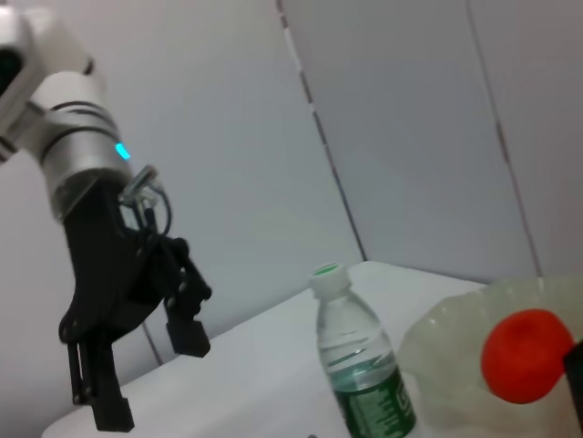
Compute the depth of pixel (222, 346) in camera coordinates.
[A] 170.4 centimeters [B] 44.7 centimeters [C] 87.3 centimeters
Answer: [C] 87.3 centimeters
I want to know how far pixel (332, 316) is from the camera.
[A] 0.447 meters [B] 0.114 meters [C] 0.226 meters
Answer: [A] 0.447 meters
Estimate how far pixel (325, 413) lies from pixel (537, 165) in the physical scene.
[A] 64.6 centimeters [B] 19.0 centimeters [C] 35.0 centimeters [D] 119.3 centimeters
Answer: [C] 35.0 centimeters
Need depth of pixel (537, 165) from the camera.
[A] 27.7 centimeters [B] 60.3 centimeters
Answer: [B] 60.3 centimeters
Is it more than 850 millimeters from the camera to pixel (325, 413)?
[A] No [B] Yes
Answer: [A] No
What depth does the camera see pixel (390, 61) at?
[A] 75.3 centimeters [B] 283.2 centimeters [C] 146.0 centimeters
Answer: [A] 75.3 centimeters
